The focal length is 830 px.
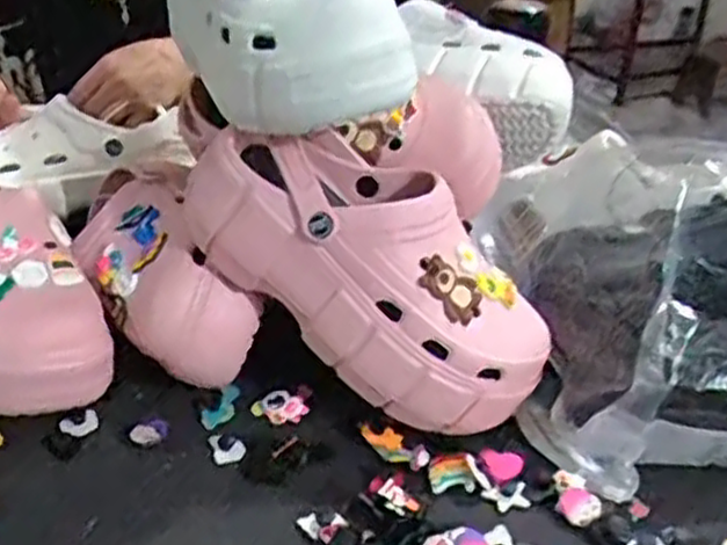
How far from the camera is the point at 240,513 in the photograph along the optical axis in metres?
0.49

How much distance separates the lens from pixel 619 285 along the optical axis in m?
0.55

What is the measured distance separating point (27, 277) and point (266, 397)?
0.18 m

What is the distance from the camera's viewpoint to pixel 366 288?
1.645 ft

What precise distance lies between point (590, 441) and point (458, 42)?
1.137 feet

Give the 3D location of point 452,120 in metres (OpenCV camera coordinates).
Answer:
(0.063, -0.107, 0.582)

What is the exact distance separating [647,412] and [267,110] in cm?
29.2

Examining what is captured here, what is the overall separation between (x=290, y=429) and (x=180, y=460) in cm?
7.3

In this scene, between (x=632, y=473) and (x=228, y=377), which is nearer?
(x=632, y=473)

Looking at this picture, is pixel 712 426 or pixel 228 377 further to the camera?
pixel 228 377

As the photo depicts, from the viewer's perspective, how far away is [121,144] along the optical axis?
0.76 meters

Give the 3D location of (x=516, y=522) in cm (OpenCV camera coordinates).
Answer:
(9.1, 14.8, 49.1)

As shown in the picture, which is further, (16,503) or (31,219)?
(31,219)

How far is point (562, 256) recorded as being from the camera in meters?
0.60

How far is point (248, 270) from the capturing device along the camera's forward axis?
52.5 centimetres

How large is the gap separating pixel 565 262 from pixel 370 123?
173mm

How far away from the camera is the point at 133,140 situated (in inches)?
30.37

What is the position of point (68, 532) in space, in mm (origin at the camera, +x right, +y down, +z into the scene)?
(-168, 148, 473)

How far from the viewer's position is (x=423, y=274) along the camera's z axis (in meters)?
0.50

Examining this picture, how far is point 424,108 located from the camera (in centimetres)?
58.3

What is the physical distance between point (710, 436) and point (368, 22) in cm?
32.4
